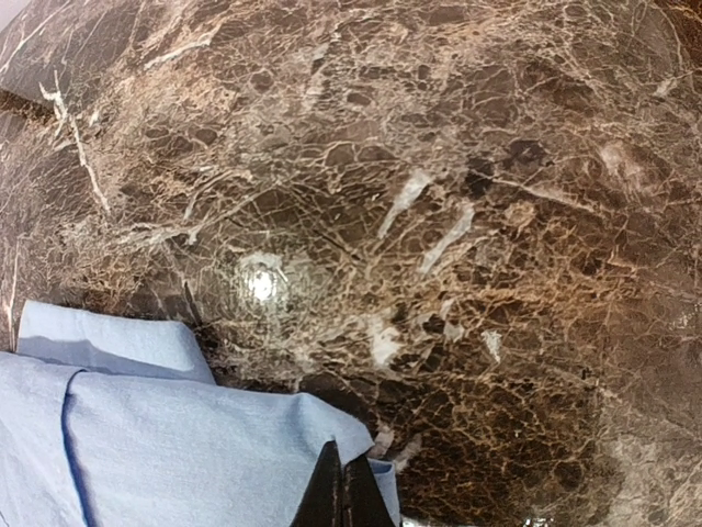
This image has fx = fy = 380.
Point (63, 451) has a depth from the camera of 0.12m.
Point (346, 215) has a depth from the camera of 0.11m.
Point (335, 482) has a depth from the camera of 0.07m.
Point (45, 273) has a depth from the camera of 0.16m.
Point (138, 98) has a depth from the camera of 0.15m.
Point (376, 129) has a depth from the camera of 0.11m.
